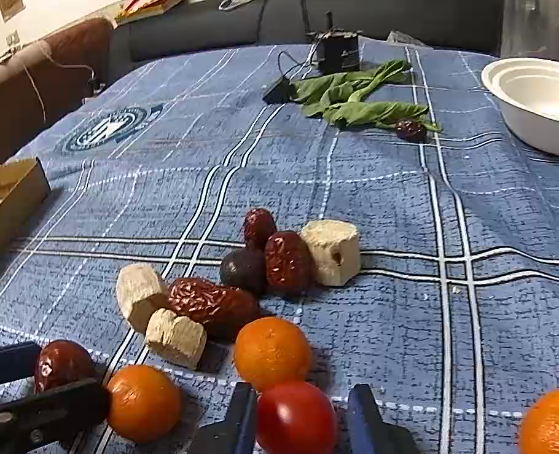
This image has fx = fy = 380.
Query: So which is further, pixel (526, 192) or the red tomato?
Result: Pixel (526, 192).
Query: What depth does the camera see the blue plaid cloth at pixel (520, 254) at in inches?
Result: 6.7 inches.
